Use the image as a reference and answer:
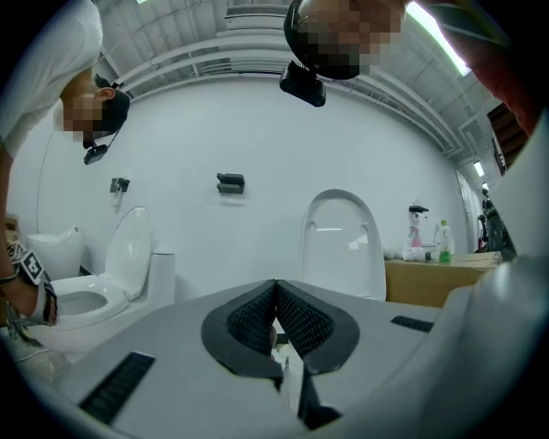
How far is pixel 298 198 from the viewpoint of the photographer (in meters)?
0.893

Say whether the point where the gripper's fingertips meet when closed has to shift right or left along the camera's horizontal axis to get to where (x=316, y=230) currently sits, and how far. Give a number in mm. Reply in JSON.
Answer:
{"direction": "right", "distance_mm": 180}

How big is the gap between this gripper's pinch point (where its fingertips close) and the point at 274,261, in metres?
0.725

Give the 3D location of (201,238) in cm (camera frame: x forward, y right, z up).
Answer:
(79.8, -49.4, -14.9)

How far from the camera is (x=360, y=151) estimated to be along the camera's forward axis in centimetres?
104.4

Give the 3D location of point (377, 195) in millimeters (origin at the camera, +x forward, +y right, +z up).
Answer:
(958, 917, 186)

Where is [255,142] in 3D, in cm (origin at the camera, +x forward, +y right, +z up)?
(97.0, -15.7, 61.0)

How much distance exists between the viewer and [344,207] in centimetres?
60.2

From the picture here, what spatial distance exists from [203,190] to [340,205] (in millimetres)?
898

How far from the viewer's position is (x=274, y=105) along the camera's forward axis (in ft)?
3.578

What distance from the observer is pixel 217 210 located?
0.843m

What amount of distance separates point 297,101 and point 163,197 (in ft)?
5.321

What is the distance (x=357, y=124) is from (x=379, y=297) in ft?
5.412

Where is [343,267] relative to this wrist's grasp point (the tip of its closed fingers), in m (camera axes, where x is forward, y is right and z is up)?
(0.394, 0.295, -0.167)

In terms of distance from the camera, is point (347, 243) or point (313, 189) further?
point (313, 189)

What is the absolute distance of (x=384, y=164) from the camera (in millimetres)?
1049

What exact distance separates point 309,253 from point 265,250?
0.351m

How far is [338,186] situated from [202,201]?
3.380 feet

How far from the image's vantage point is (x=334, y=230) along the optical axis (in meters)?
0.565

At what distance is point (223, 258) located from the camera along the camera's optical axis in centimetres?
78.2

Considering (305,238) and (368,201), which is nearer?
(305,238)

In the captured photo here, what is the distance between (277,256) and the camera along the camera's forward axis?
804 millimetres

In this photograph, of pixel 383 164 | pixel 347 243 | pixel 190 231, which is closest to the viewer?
pixel 347 243

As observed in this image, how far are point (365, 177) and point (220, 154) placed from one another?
1257mm

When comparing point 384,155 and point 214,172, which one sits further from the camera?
point 384,155

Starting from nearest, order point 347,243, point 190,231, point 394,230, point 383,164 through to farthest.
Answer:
point 347,243
point 190,231
point 394,230
point 383,164

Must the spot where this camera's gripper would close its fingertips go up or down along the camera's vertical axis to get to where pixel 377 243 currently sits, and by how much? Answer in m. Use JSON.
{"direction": "down", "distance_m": 0.068}
